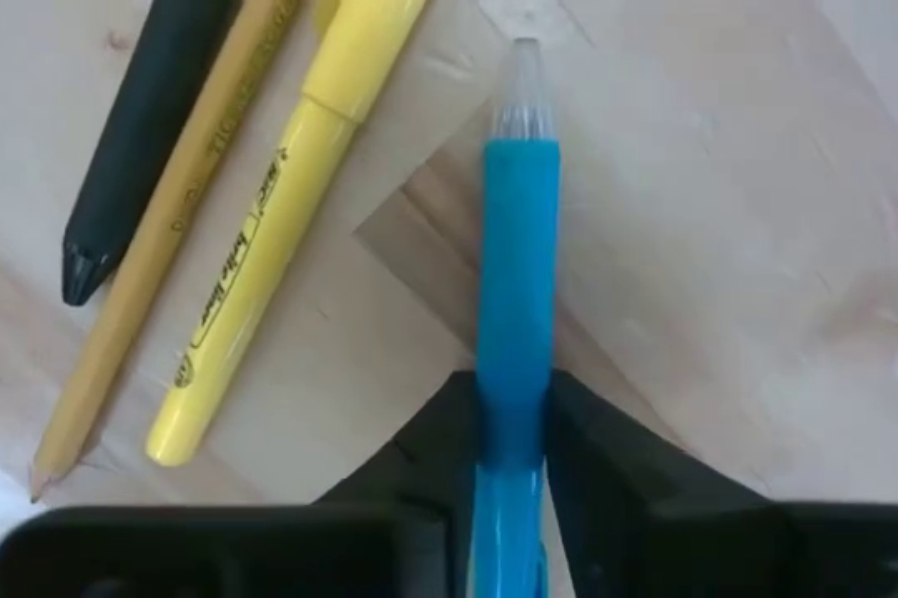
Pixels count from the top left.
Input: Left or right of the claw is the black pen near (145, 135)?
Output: left
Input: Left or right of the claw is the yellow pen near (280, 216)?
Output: left
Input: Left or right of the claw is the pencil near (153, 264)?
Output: left
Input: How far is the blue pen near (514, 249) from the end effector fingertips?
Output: 1.4 inches
